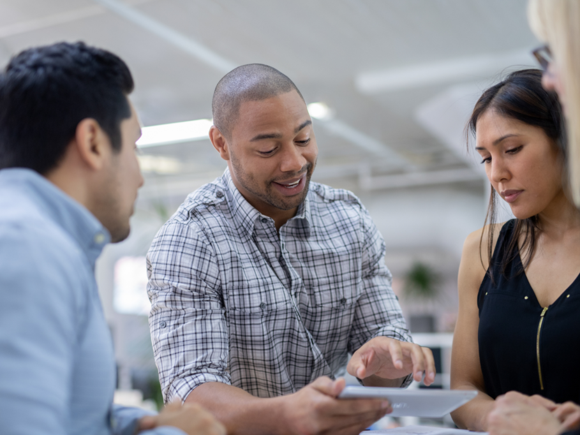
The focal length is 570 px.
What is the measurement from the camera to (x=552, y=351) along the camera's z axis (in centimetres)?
138

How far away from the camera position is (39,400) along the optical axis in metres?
0.73

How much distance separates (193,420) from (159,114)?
6.95 meters

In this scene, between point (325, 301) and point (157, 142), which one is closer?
point (325, 301)

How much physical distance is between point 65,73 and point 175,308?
0.71 m

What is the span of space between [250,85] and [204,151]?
310 inches

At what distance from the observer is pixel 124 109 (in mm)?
1058

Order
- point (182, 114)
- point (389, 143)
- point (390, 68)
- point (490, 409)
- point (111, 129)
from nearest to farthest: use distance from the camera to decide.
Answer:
point (111, 129)
point (490, 409)
point (390, 68)
point (182, 114)
point (389, 143)

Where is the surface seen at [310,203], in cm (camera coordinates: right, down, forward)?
(7, -5, 189)

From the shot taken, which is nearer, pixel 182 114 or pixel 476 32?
pixel 476 32

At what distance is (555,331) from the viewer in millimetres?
1384

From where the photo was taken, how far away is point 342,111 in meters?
7.75

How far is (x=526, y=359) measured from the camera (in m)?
1.42

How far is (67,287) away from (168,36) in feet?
14.2

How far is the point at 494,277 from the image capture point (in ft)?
5.21

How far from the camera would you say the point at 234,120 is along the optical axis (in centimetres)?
174

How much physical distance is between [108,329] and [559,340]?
3.42ft

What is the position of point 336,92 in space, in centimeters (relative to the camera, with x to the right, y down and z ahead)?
(57, -153, 696)

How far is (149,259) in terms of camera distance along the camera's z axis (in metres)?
1.58

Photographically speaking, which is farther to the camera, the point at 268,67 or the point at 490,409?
the point at 268,67

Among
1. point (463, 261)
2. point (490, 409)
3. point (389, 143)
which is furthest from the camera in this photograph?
point (389, 143)

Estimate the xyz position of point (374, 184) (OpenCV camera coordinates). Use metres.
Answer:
(1.59, -0.62, 10.71)

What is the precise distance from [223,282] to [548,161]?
914 millimetres
